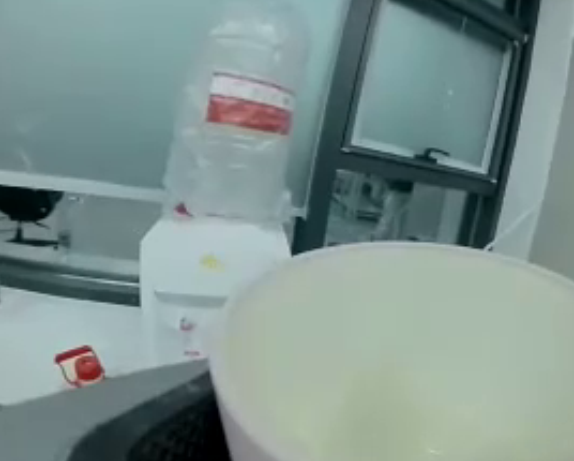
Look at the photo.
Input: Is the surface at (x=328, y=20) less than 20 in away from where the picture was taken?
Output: nope
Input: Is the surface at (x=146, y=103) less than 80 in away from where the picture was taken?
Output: yep
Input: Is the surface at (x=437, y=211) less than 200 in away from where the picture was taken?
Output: yep
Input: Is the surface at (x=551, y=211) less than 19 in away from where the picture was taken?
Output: nope
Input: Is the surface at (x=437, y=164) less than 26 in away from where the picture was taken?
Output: nope
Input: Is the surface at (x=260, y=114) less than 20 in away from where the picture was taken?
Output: nope
